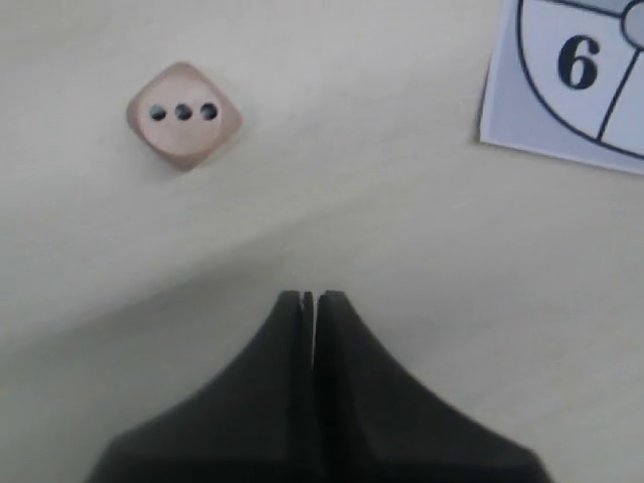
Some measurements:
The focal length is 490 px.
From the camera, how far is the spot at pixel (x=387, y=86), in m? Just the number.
0.199
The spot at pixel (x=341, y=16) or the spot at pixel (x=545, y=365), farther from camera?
spot at pixel (x=545, y=365)
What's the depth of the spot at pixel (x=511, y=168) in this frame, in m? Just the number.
0.210
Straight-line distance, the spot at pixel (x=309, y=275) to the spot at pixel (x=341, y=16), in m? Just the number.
0.103
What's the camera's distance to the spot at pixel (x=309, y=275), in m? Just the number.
0.203
